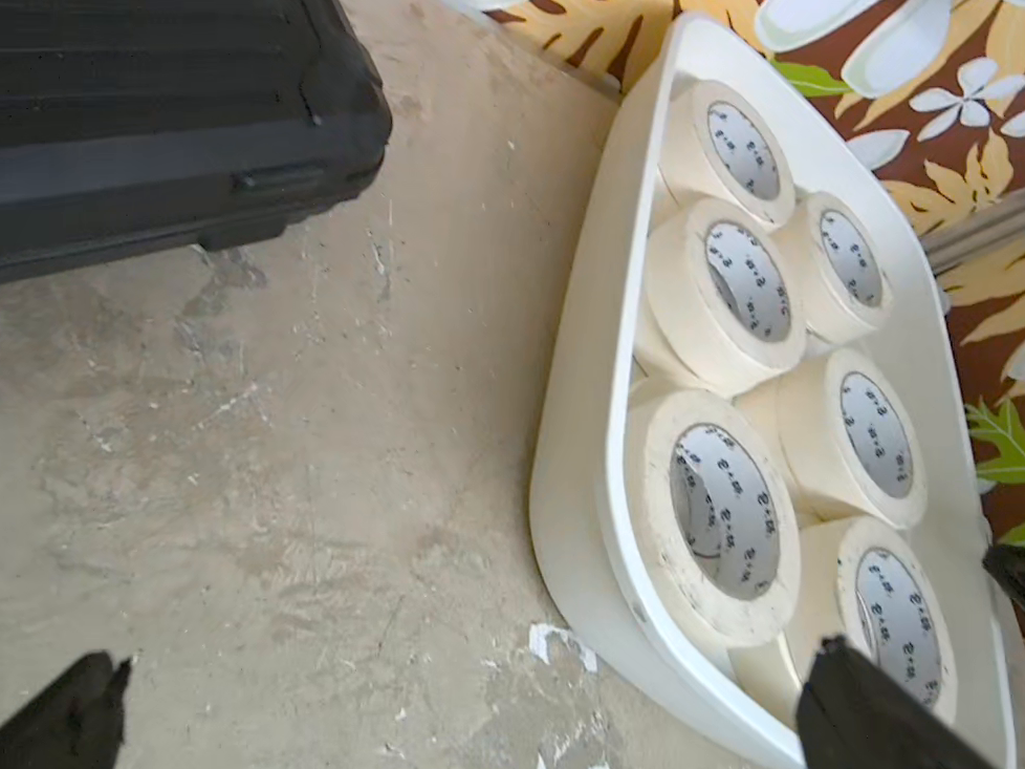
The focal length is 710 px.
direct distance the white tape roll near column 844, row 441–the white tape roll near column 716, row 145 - 0.222 m.
